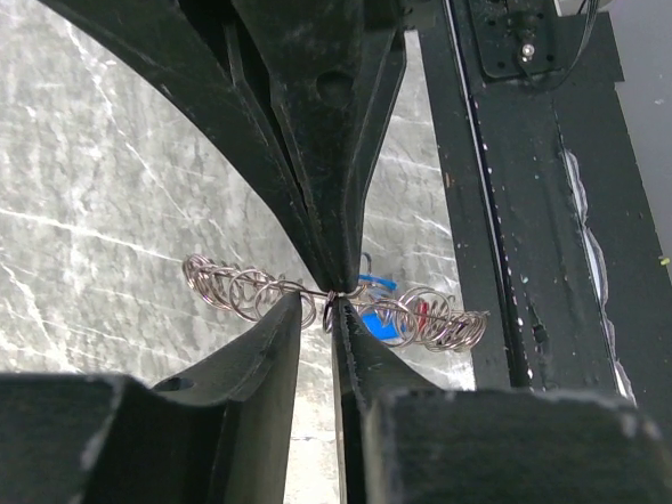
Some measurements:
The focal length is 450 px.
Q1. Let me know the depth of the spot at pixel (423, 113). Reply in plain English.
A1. It's 14.7 inches away.

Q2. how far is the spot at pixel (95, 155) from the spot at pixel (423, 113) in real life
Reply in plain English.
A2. Roughly 11.3 inches in a straight line.

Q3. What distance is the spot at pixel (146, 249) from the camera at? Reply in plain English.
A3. Its depth is about 14.5 inches.

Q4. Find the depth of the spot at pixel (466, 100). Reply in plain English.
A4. About 14.9 inches.

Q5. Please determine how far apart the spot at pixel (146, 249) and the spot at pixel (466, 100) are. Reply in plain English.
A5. 11.7 inches or so.

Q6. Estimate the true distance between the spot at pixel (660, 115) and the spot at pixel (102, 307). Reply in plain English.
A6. Just about 18.8 inches.

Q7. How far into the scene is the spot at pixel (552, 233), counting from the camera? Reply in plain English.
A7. That's 13.6 inches.

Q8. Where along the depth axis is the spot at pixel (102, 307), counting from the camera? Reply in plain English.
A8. Approximately 14.3 inches.

